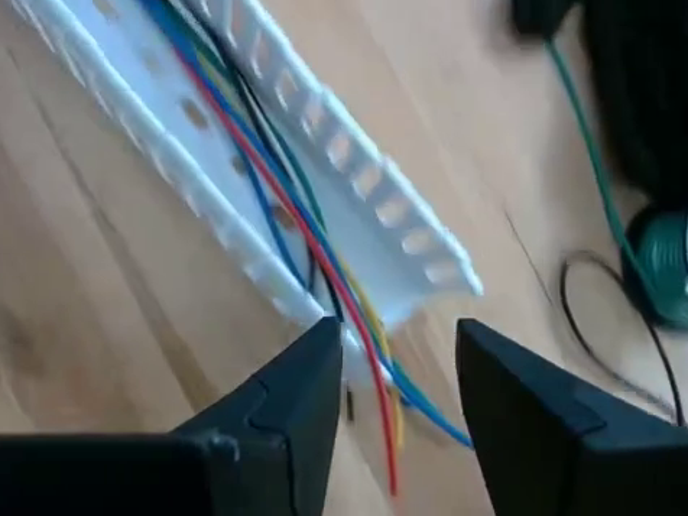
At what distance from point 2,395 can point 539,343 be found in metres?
0.208

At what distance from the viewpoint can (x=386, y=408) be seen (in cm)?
18.8

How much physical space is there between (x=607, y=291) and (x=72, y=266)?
23.2 centimetres

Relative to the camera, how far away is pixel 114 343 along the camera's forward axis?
16.2 centimetres

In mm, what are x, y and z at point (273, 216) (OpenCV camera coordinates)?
(-27, -16, 182)

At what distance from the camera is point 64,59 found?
0.168 meters

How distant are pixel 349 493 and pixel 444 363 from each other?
64 millimetres

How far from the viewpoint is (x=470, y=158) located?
21.2 centimetres

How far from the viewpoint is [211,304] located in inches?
6.78

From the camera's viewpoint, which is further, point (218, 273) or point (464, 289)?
point (464, 289)

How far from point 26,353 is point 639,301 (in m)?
0.264

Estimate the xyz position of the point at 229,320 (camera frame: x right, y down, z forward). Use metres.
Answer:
(-0.042, 0.023, 0.173)

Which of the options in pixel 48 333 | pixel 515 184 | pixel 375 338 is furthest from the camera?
pixel 515 184

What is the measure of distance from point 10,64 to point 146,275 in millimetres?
86

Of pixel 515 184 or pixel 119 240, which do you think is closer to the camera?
pixel 119 240

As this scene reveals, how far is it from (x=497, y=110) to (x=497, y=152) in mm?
21

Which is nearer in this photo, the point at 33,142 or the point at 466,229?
the point at 33,142

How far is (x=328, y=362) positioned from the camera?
80mm

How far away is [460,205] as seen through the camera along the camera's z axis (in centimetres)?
20.8

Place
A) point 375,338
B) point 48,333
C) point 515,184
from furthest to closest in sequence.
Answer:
1. point 515,184
2. point 375,338
3. point 48,333

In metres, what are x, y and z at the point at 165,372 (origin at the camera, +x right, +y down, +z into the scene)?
(-0.062, 0.040, 0.165)

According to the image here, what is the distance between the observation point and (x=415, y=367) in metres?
0.194

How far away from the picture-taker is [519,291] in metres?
0.212
